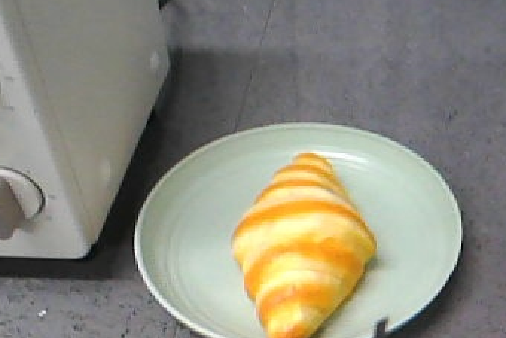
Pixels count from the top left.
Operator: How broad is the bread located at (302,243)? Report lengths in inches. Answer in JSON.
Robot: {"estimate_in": 3.2}
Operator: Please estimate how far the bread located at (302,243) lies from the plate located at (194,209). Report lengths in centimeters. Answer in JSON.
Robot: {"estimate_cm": 10.4}
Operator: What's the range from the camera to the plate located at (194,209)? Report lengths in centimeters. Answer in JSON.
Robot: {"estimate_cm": 47.4}
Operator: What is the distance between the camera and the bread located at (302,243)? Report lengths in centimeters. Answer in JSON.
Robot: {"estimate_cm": 40.4}
